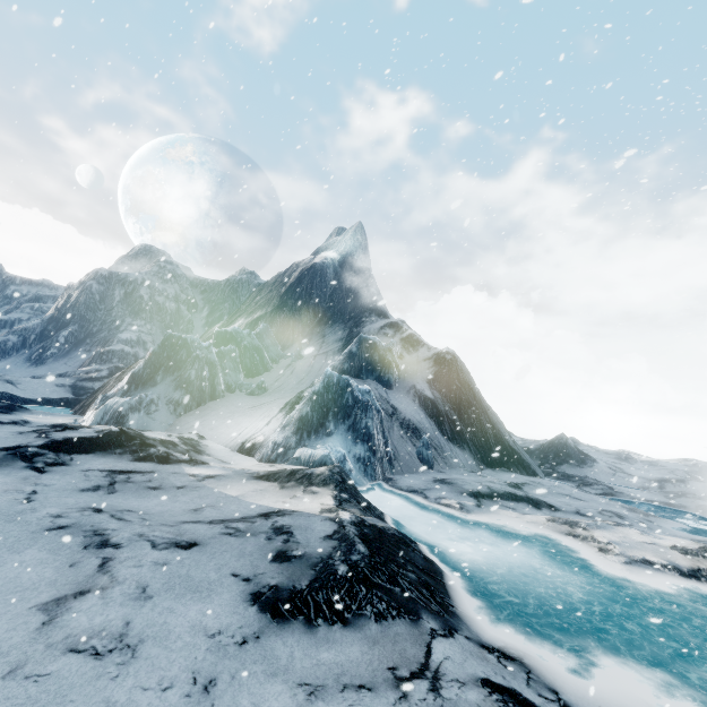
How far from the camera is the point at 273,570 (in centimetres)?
709

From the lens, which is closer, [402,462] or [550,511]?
[550,511]

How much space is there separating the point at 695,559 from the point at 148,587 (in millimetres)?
16512

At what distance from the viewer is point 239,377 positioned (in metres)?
32.8

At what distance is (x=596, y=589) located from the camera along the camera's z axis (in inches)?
400

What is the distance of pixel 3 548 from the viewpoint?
6.99 m

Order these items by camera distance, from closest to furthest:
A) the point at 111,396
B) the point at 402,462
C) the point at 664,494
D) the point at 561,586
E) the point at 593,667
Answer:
the point at 593,667 < the point at 561,586 < the point at 402,462 < the point at 111,396 < the point at 664,494

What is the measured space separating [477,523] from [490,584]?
5.38 meters

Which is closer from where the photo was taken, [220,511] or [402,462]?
[220,511]

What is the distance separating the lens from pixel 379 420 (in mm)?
23966

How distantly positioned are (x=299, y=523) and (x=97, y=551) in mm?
4242

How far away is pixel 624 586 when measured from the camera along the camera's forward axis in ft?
34.2

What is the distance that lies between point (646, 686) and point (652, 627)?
3.03 m

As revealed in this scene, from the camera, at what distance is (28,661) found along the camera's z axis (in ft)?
14.4

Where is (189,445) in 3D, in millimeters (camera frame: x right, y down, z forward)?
(-8561, 4782, 18953)

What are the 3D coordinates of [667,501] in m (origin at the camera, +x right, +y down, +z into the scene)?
(22.68, 10.69, 26.05)

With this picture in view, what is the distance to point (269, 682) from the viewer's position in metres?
4.72

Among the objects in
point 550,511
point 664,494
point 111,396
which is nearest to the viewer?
point 550,511

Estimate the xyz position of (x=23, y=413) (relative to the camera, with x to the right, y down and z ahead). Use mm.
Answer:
(-22029, 3998, 24262)

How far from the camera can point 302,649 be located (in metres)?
5.47

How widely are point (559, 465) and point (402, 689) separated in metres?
40.0

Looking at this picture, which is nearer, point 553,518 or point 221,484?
point 221,484

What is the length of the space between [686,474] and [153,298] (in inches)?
3412
